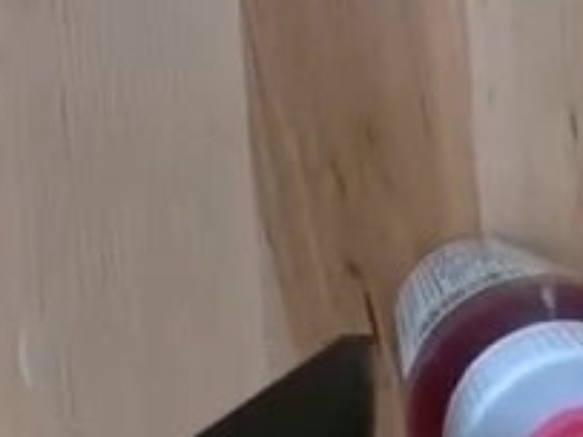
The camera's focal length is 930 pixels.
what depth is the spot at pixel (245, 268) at 19.1 centimetres
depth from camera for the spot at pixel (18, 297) 19.5 centimetres
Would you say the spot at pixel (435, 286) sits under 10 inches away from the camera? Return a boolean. true
